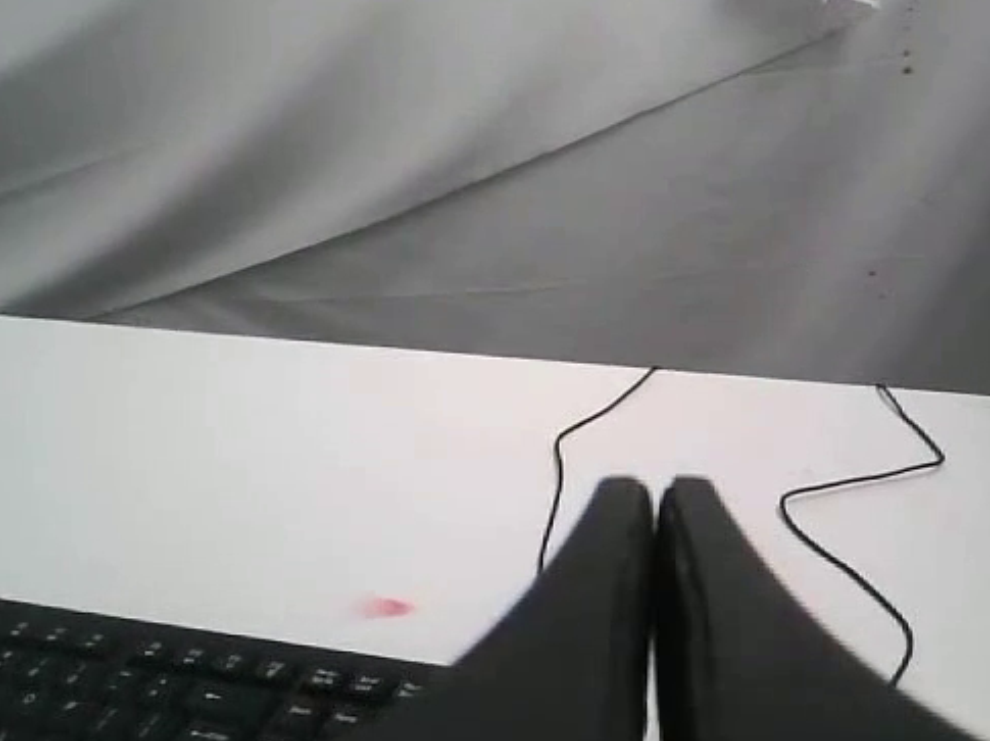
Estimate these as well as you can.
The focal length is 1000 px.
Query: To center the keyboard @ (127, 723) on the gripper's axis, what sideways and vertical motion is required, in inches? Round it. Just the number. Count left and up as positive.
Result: [+8, -8]
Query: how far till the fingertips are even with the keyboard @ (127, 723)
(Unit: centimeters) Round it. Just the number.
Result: 21
